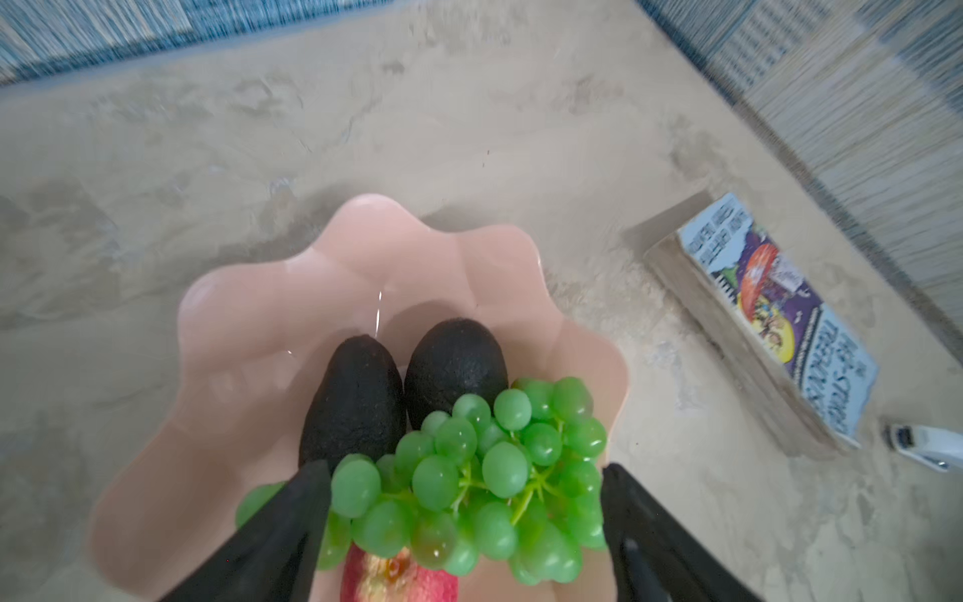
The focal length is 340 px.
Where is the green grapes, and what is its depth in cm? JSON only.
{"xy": [500, 464], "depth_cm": 14.1}
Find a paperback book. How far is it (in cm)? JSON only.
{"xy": [781, 322], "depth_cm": 29.0}
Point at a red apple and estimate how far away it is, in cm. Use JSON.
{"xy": [396, 578], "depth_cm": 14.3}
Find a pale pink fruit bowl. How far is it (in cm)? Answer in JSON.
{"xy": [365, 250], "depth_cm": 22.0}
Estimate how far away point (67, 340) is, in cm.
20.6
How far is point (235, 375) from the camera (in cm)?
18.2
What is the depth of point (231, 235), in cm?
24.8
